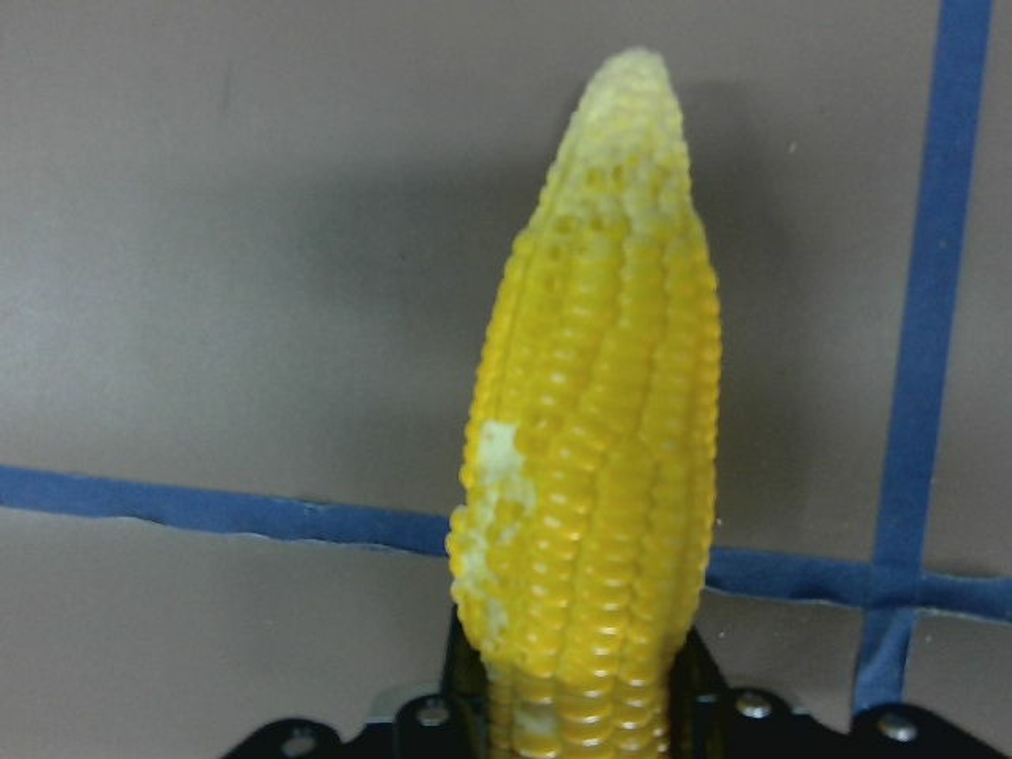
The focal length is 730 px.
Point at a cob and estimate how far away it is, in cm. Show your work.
Pixel: (593, 459)
Endpoints: (472, 404), (717, 404)
Size in the image = 717 - 472 = 245 px
True size ~ 4.2 cm
Distance from the camera = focal length * true size / size in the image = 730 * 4.2 / 245 = 12.5 cm
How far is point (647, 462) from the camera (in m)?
0.120
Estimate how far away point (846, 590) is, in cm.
15.8
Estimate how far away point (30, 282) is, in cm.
17.2
